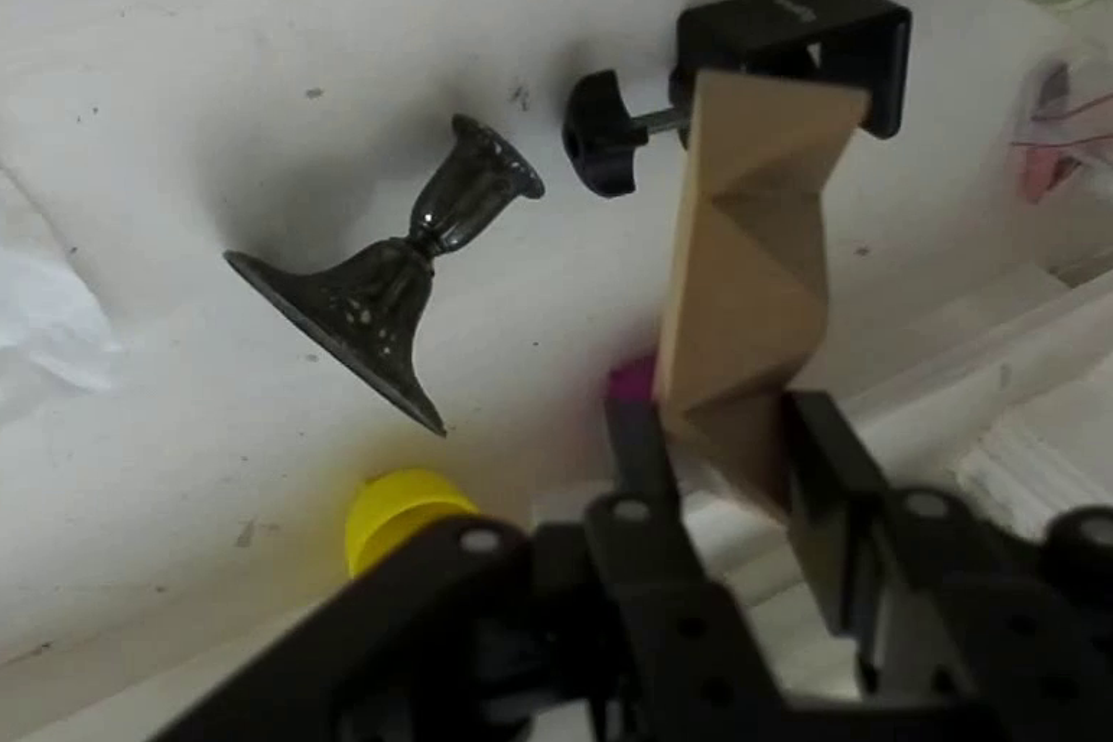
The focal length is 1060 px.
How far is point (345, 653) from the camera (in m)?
0.101
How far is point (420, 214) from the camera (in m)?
0.368
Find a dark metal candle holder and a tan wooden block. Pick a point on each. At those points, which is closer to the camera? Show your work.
Dark metal candle holder: at (383, 295), depth ≈ 35.3 cm
Tan wooden block: at (751, 260), depth ≈ 15.6 cm
Compare the depths: 15.6 < 35.3
Answer: tan wooden block
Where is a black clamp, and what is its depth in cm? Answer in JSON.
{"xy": [796, 29], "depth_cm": 37.3}
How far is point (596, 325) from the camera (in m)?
0.463
